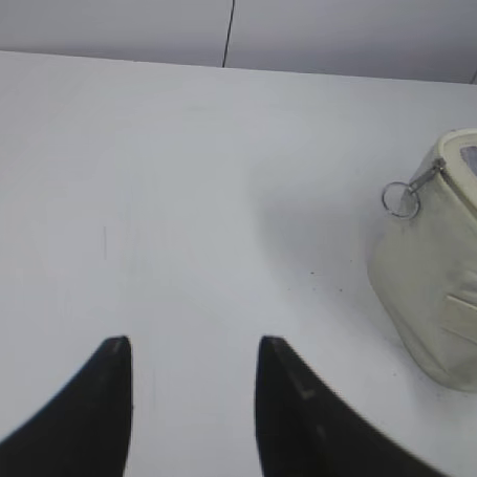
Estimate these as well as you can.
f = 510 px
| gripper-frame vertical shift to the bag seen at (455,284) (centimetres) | 8.1 down |
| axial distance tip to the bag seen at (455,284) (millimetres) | 216 |
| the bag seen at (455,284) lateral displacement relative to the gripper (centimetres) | 17.9 to the right |
